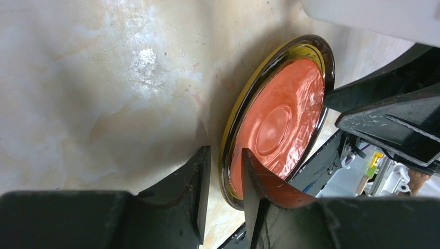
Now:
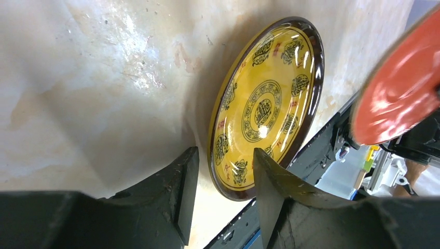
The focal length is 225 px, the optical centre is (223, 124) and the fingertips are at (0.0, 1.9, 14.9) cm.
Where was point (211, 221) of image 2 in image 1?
[229, 221]
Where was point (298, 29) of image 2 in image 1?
[313, 46]
